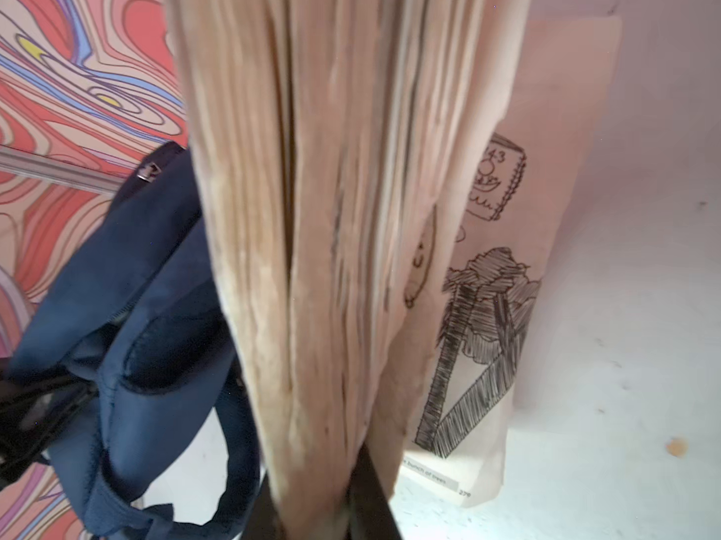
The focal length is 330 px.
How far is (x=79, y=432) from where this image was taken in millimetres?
199

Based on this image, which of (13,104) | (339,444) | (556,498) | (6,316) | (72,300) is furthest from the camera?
(6,316)

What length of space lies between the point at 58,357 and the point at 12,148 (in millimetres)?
705

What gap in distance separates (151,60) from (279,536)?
0.576 meters

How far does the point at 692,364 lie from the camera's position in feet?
0.533

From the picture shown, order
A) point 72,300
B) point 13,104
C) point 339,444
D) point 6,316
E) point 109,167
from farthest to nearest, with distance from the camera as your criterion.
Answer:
1. point 109,167
2. point 6,316
3. point 13,104
4. point 72,300
5. point 339,444

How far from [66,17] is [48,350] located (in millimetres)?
436

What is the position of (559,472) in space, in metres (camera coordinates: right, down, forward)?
(0.102, 0.099, 0.187)

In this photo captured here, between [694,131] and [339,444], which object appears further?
[694,131]

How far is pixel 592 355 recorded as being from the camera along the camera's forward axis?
0.184 m

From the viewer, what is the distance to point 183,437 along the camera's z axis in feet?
0.652

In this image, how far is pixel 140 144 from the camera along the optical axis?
0.611 meters

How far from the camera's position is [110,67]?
44.4 centimetres

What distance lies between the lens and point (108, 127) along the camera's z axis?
560 mm

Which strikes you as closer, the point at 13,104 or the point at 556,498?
the point at 556,498

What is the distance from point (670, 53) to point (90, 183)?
2.987ft

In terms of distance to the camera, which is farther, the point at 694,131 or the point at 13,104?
the point at 13,104

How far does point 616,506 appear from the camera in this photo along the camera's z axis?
0.566 feet

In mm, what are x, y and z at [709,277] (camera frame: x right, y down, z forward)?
(149, 3, 162)

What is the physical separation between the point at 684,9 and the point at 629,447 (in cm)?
19.6

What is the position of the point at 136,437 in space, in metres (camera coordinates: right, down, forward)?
(-0.128, 0.089, 0.175)

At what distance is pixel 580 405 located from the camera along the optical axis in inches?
7.27

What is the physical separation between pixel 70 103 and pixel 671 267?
748 mm
